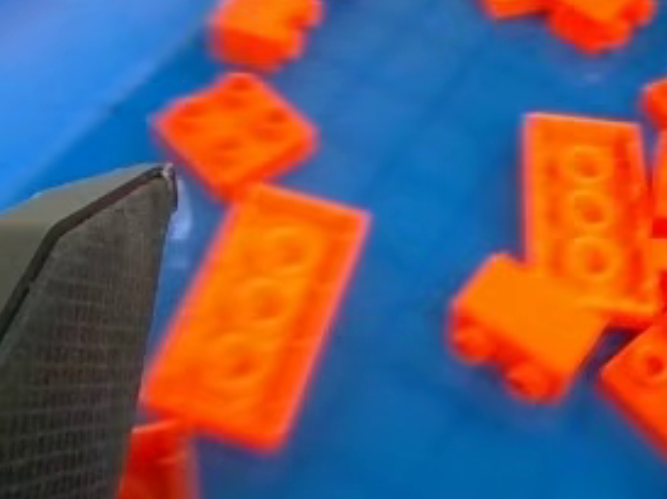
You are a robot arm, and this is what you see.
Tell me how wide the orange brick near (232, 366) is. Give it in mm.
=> About 32mm
